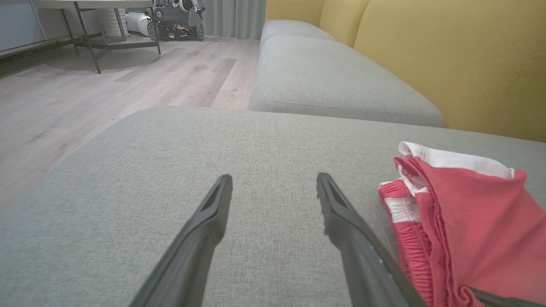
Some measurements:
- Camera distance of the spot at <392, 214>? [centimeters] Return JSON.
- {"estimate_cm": 16.7}
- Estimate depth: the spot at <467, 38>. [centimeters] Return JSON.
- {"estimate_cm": 59.7}
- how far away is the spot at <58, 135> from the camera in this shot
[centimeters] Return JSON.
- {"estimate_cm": 92.0}
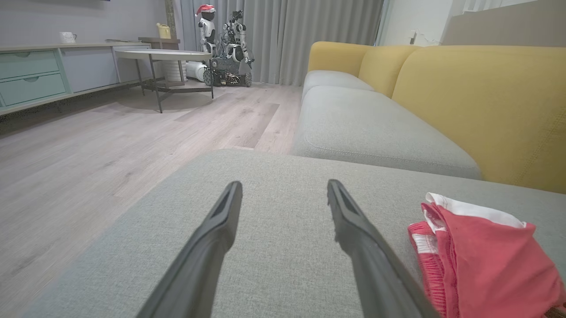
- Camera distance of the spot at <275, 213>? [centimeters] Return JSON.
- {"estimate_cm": 30.9}
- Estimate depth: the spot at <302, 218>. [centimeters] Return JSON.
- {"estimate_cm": 30.1}
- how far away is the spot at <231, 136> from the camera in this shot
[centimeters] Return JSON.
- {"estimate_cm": 152.0}
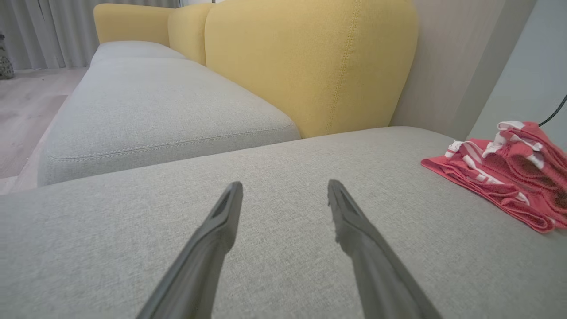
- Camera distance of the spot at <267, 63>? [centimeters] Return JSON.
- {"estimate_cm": 73.7}
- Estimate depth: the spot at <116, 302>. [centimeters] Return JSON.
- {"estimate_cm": 13.1}
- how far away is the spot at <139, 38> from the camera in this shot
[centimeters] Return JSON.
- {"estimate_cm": 208.6}
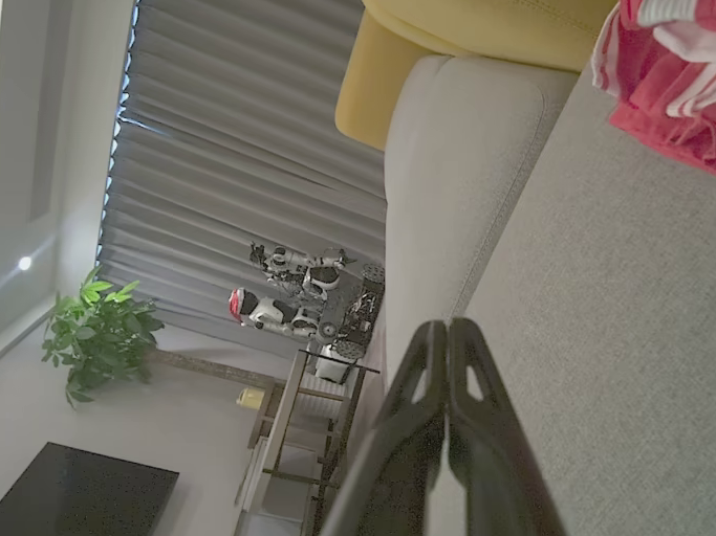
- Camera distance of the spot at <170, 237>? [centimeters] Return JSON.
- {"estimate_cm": 426.9}
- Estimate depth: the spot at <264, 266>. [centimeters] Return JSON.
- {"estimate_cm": 387.4}
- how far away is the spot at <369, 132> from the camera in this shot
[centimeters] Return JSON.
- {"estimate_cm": 302.5}
